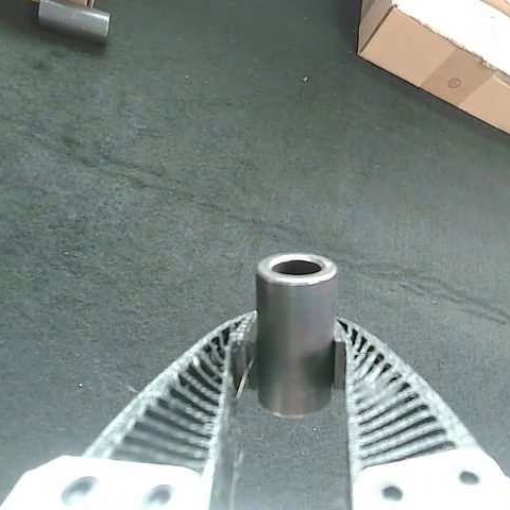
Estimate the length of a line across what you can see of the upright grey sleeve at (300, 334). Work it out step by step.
Actual span: about 1.9 cm
Edges: (257, 334), (333, 335)
Span in the image = sqrt((333 - 257)^2 + (335 - 334)^2) = 76 px
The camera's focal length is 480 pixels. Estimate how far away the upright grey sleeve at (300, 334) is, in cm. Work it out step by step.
Distance = focal length * actual span / span in the image = 480 * 1.9 / 76 = 12.0 cm
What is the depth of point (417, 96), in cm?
40.9
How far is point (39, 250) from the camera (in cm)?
21.9
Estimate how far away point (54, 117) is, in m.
0.248
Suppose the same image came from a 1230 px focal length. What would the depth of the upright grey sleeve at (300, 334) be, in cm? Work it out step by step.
Distance = focal length * actual span / span in the image = 1230 * 1.9 / 76 = 30.8 cm
